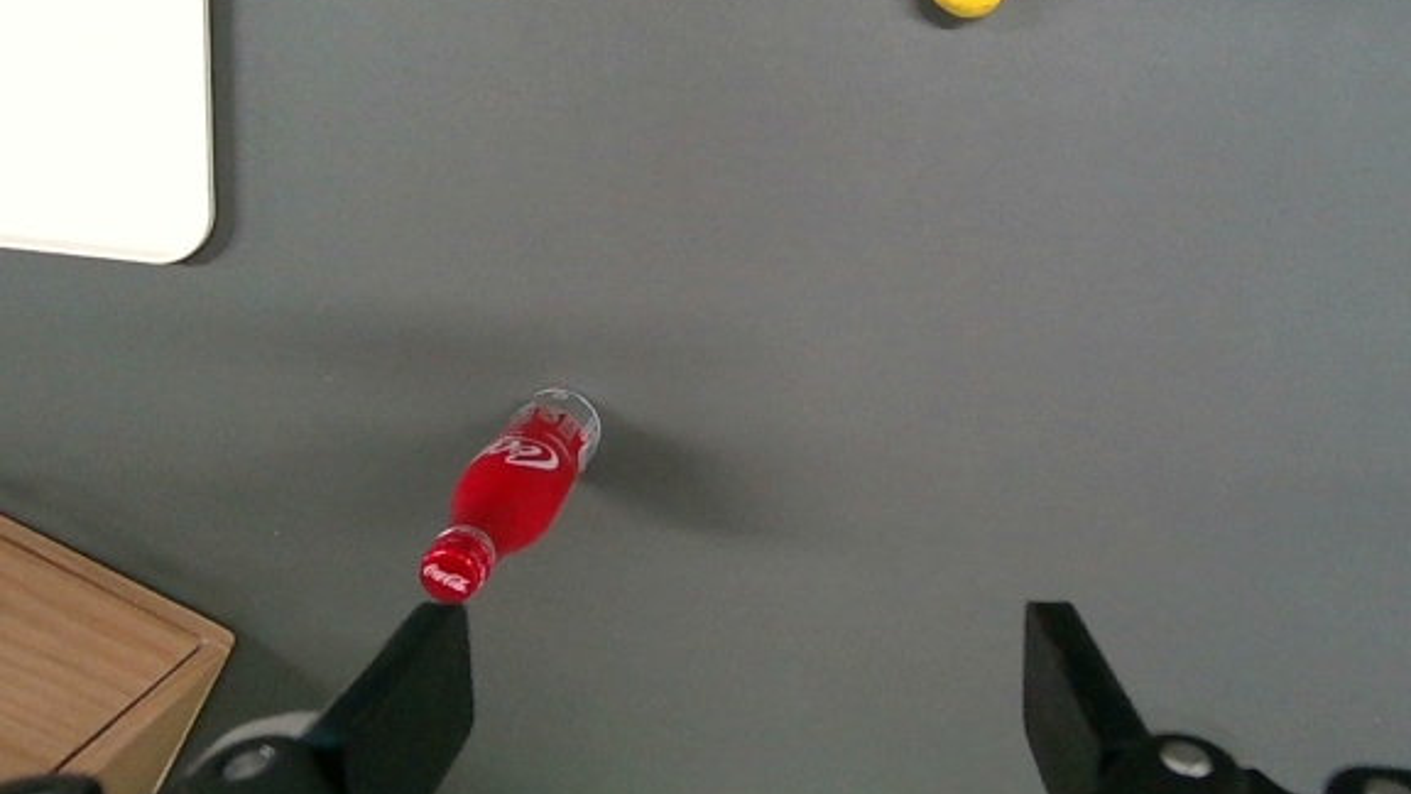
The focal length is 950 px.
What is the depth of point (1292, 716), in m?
0.64
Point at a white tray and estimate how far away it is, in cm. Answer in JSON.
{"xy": [106, 82], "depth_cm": 54.7}
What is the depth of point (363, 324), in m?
0.58
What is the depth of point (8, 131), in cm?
55.2
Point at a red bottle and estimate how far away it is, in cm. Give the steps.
Pixel: (515, 486)
Edges: (467, 472), (550, 523)
Size in pixels = √((550 − 467)² + (523 − 472)²) = 97 px
True size ≈ 4.9 cm
Distance from the camera = focal length × true size / size in pixels = 950 × 4.9 / 97 = 48.0 cm
